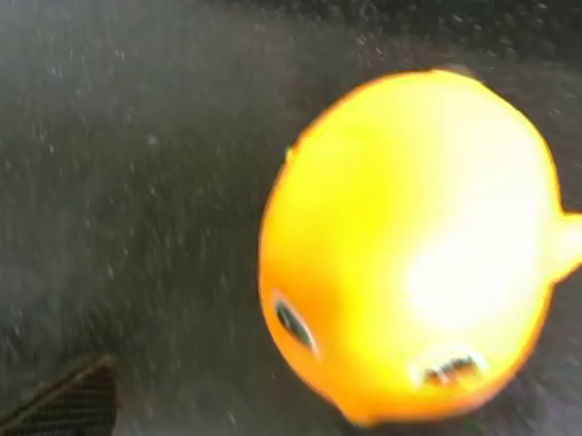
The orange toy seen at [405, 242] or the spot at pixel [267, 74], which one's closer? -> orange toy seen at [405, 242]
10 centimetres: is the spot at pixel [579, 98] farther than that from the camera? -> Yes.
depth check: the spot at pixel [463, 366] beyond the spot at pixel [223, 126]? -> No.
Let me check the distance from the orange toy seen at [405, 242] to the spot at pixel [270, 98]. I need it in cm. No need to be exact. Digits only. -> 19
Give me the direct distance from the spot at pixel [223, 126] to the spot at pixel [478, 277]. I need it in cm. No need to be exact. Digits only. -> 19
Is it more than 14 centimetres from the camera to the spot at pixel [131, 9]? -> Yes.
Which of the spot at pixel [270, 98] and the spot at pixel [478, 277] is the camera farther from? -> spot at pixel [270, 98]
